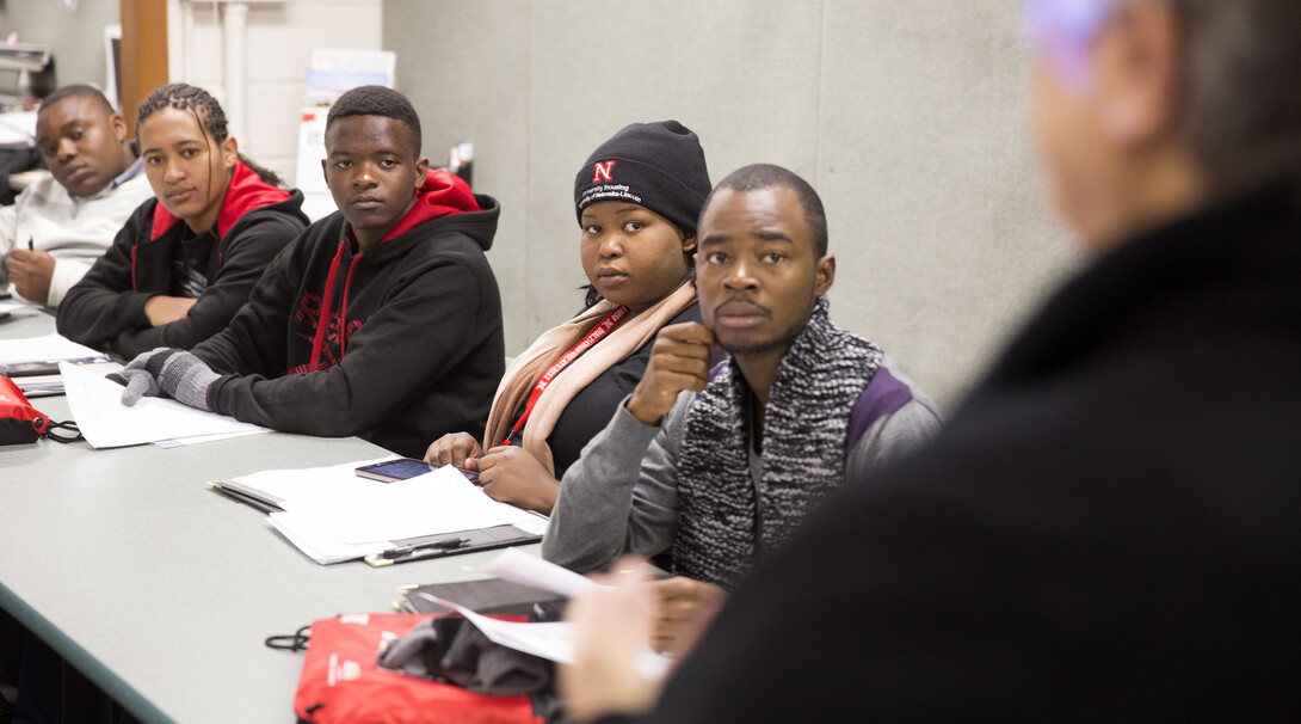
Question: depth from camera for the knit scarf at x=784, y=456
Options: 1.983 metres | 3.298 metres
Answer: 1.983 metres

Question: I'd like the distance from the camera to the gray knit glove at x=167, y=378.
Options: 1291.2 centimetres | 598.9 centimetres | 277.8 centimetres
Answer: 277.8 centimetres

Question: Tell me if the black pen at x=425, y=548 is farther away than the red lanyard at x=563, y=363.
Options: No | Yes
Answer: No

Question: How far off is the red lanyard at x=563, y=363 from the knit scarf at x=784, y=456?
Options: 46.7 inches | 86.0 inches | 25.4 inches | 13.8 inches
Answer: 25.4 inches

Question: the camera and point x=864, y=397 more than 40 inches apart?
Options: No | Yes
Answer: Yes

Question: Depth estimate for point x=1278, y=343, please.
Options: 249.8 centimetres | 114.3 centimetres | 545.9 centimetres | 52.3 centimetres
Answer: 114.3 centimetres

